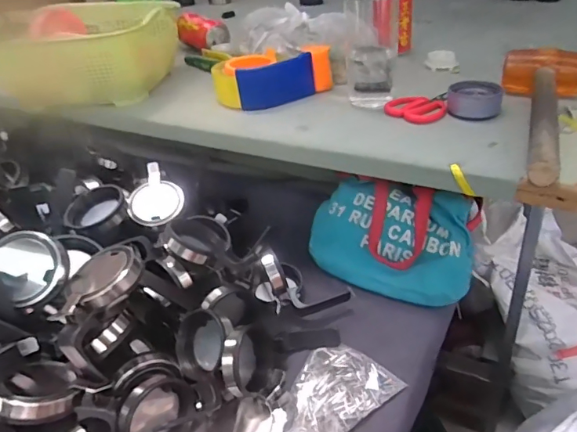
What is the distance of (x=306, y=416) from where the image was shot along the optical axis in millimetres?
474

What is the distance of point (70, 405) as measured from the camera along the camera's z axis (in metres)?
0.44

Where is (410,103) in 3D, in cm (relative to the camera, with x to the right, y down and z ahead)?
(16.0, -14.7, 60.8)

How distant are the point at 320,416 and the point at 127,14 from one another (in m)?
0.75

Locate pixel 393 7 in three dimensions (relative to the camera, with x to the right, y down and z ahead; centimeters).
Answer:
(13.1, -26.0, 58.0)

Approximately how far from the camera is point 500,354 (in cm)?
82.8

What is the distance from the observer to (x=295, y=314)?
0.59 meters

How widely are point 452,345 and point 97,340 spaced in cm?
72.6

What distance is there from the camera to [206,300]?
21.85 inches

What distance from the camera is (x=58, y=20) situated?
80.3 cm

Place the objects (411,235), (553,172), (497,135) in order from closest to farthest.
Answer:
1. (553,172)
2. (497,135)
3. (411,235)

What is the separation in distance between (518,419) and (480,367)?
7.11 inches

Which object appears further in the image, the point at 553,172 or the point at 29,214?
the point at 29,214

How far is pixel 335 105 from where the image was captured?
0.66 meters

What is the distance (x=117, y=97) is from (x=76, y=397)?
1.428ft

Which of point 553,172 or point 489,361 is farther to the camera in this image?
point 489,361

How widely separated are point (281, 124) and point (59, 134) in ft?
1.23

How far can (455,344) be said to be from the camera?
954 millimetres

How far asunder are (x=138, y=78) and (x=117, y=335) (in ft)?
1.28

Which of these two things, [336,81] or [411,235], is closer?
[411,235]

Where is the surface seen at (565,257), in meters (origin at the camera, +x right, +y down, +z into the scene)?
(0.590, 0.089, 0.955)

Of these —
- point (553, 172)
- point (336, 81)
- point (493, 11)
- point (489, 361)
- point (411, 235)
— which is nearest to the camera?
point (553, 172)

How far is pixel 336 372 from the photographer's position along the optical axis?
50.2 centimetres
